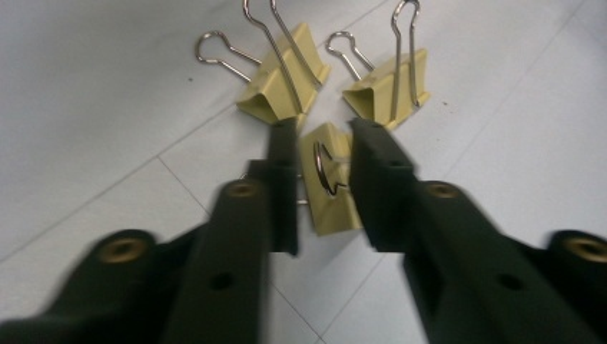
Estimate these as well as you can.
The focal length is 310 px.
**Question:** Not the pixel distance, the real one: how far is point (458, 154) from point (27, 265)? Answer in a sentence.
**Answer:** The distance of point (458, 154) from point (27, 265) is about 186 millimeters.

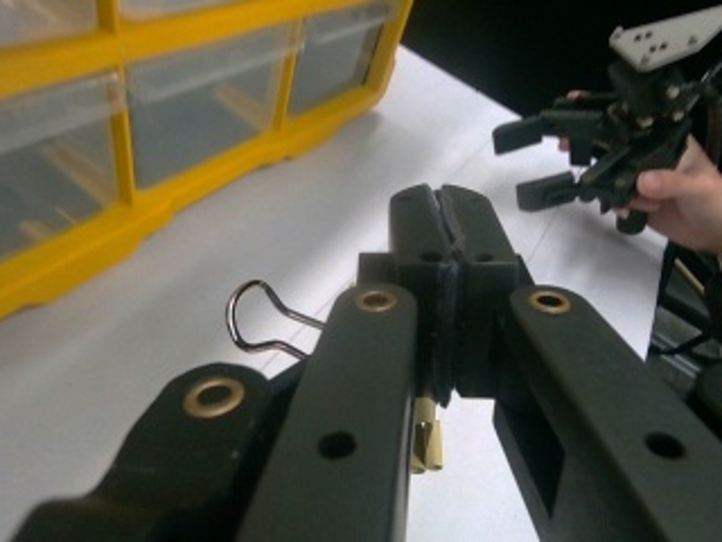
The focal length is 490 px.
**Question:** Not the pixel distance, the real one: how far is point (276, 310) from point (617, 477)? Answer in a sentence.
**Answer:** The distance of point (276, 310) from point (617, 477) is about 247 millimeters.

